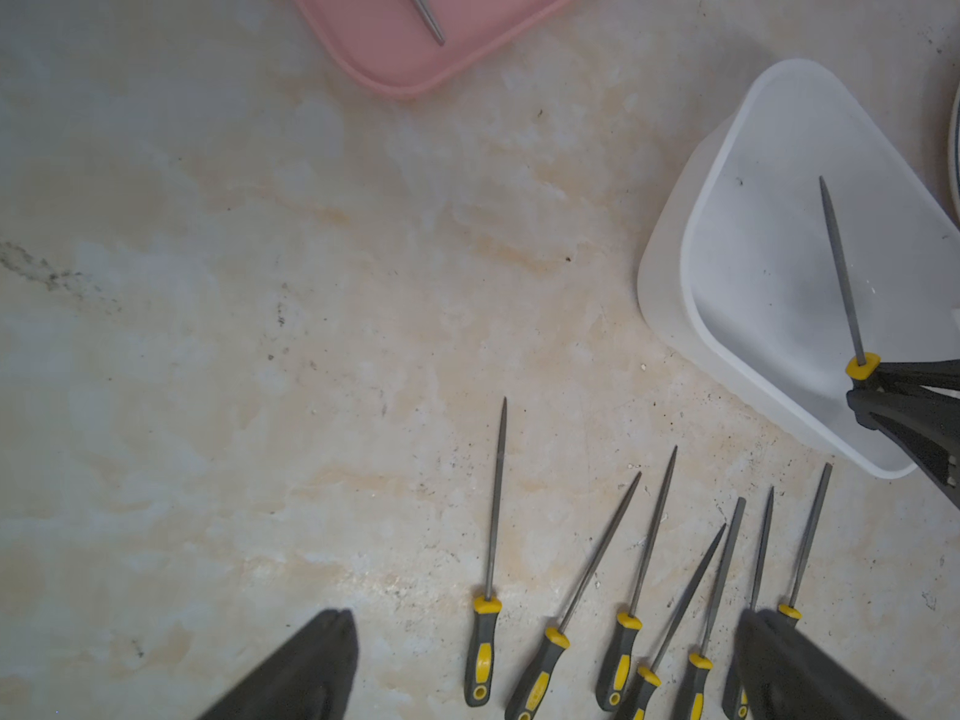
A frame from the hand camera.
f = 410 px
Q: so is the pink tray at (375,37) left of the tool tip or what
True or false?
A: true
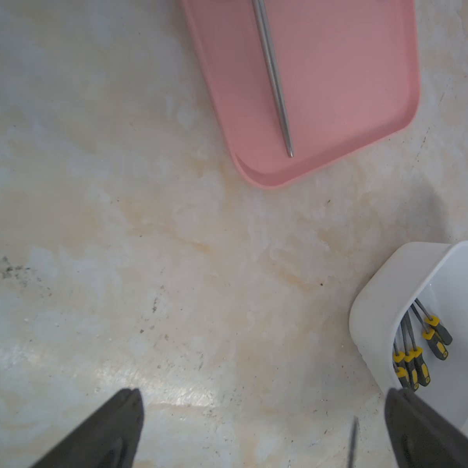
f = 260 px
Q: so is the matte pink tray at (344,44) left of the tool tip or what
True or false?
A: false
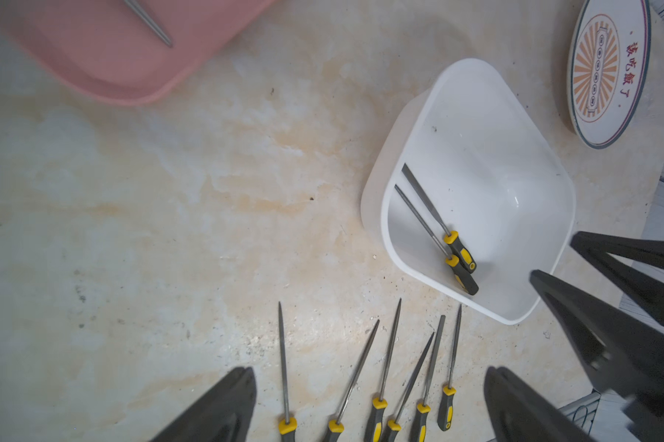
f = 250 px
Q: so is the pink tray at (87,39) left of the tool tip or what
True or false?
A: true
